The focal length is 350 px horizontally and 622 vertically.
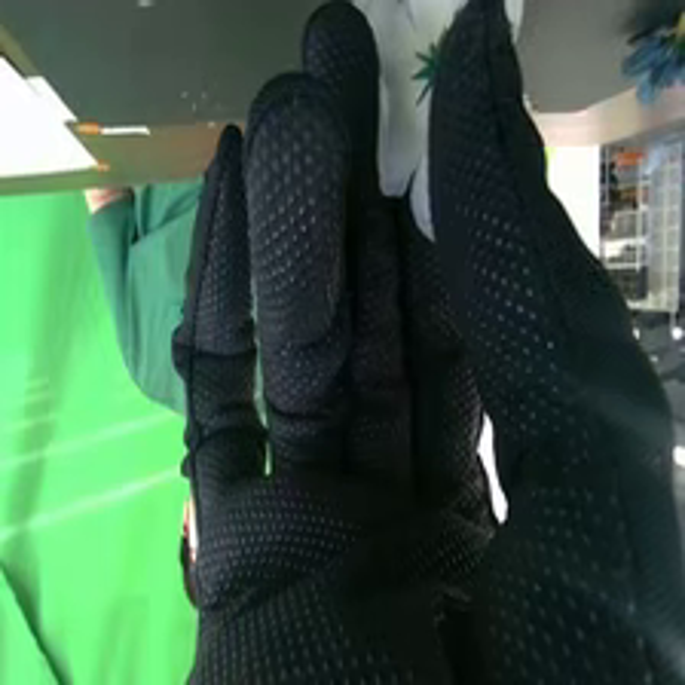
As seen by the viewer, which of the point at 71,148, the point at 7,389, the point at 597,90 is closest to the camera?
the point at 71,148

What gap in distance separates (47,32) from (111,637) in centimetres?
113.4

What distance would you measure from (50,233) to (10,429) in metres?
0.292

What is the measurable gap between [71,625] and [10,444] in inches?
12.08

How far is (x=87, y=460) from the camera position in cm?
92.5

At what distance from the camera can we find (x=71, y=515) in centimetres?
91.2

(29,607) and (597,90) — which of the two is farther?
(29,607)

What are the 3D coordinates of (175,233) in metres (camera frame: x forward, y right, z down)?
(0.609, -0.302, -0.105)

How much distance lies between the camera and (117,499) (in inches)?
37.68

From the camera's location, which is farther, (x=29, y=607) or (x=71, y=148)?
(x=29, y=607)

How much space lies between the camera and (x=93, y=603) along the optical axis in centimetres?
93.7

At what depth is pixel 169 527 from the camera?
1.020 meters

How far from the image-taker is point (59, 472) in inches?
35.42

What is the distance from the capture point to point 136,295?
0.635 metres

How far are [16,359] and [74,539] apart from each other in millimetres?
297

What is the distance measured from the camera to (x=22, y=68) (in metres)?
0.137

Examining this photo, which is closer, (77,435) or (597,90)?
(597,90)

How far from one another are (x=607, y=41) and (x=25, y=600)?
127.3 centimetres

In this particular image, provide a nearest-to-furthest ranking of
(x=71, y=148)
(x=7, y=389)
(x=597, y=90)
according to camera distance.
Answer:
1. (x=71, y=148)
2. (x=597, y=90)
3. (x=7, y=389)

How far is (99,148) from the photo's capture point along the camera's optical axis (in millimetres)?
199

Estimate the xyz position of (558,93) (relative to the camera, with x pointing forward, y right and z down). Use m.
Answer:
(0.270, 0.167, -0.109)

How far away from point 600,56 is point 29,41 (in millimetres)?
312

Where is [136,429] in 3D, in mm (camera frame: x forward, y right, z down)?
(975, -597, 144)
